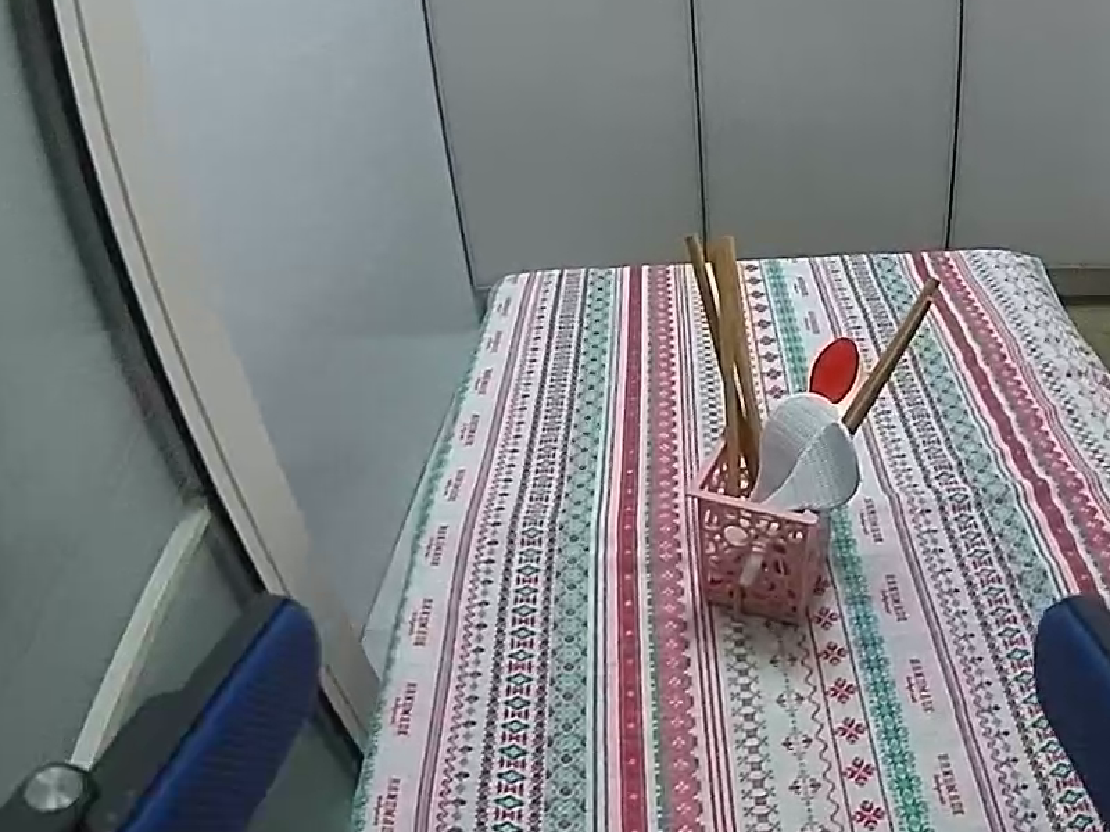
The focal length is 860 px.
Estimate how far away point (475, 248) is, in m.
1.310
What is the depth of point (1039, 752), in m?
0.388
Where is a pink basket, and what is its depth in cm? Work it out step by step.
Pixel: (761, 562)
Edges: (694, 517), (814, 589)
Size in the image = √((814 − 694)² + (589 − 517)²) = 140 px
True size ≈ 7.8 cm
Distance from the camera = focal length × true size / size in the image = 860 × 7.8 / 140 = 47.9 cm
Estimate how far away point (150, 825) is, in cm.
6.9
